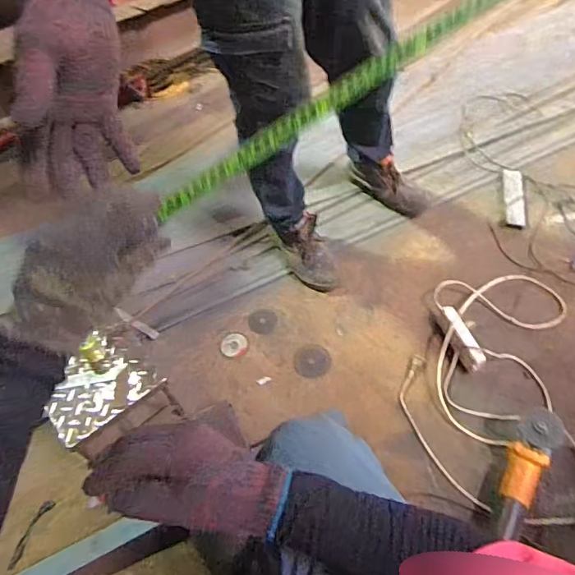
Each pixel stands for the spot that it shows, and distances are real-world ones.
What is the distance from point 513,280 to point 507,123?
789 millimetres

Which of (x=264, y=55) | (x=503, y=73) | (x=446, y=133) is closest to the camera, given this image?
(x=264, y=55)

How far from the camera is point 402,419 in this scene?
105.3 centimetres

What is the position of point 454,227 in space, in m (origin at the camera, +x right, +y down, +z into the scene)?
(0.523, -0.186, 1.437)

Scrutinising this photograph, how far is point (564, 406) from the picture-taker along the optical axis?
3.612ft

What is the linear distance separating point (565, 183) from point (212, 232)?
3.928 feet

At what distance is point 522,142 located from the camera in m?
1.676

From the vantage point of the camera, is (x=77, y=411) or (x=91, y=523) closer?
(x=77, y=411)

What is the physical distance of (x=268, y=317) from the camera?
127.3 centimetres

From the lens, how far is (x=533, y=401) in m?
1.063

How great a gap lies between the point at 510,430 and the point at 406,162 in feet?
3.237

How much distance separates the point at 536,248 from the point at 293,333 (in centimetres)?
76.8

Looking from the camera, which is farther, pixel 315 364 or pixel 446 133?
pixel 446 133

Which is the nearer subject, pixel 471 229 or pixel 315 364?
pixel 315 364

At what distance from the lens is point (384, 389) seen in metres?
1.101

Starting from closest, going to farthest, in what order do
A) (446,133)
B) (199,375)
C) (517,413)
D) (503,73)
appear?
(517,413), (199,375), (446,133), (503,73)

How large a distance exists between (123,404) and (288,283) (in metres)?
0.580

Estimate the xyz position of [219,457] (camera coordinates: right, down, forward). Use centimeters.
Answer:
(-5.8, 14.6, 39.5)

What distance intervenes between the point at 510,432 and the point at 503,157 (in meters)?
1.055

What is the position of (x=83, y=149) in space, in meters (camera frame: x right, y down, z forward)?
(-0.217, -0.146, 0.488)

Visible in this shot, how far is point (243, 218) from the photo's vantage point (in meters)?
1.577

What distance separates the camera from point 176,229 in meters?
1.506

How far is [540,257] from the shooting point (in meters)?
1.334
